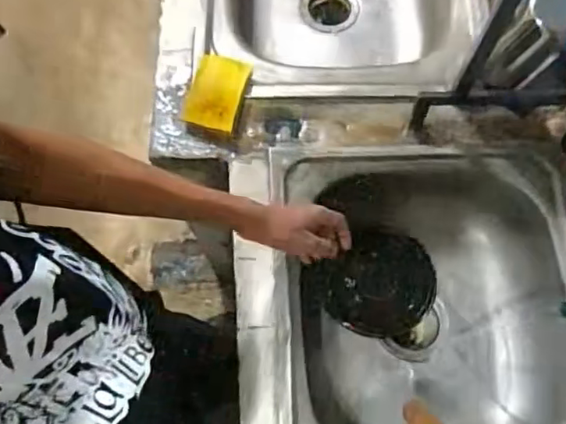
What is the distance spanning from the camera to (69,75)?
1722mm

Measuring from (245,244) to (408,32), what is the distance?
52.9 cm

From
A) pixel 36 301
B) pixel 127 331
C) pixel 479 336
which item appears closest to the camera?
pixel 36 301

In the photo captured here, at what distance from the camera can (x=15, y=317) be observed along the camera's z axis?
0.32 meters

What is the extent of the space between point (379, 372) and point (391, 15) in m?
0.63

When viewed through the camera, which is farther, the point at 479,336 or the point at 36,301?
the point at 479,336

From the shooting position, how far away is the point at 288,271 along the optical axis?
2.372 ft

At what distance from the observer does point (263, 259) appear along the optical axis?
2.402 ft

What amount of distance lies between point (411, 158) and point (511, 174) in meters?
0.14

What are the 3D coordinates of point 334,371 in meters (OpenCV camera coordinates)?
(0.071, 0.219, 0.784)

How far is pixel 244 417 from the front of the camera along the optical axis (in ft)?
2.19

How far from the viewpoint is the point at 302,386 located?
0.69 m

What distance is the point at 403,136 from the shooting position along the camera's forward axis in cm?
81.6

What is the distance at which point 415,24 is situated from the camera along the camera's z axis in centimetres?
101.5

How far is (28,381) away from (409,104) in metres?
0.63

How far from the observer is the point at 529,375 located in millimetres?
787

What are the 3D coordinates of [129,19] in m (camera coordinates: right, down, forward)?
(-0.467, -0.587, 1.742)

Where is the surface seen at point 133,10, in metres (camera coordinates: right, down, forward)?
(-0.459, -0.622, 1.758)

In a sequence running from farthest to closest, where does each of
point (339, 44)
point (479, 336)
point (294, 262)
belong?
1. point (339, 44)
2. point (479, 336)
3. point (294, 262)

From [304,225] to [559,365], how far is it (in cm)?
42.7

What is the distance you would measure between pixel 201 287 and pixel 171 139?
73.3cm

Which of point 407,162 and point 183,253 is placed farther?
point 183,253

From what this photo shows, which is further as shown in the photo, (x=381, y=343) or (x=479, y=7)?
(x=479, y=7)
